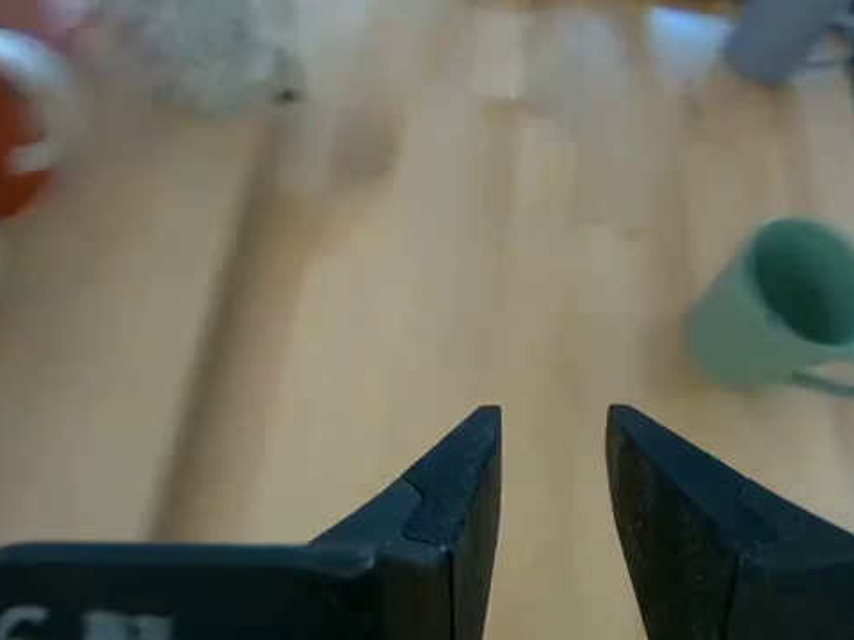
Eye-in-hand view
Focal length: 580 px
If a scanner moves across this frame left to right, which of the green mug at (796, 283) or the red mug at (0, 98) gets scanned earlier? -> the red mug
If the red mug at (0, 98) stays put and the green mug at (796, 283) is nudged so they separate, which way is the green mug at (796, 283) nudged, right or left, as the camera sees it? -> right
